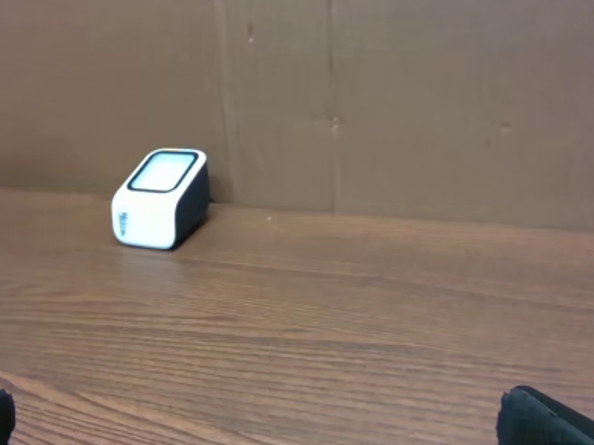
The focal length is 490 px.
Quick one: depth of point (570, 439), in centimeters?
7.6 centimeters or so.
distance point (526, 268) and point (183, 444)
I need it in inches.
Around 14.7 inches.
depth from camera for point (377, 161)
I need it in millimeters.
Around 621 millimeters.
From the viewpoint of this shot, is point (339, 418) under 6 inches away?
No.
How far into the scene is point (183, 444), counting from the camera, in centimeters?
Roughly 31.8 centimeters.
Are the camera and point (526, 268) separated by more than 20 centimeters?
Yes.
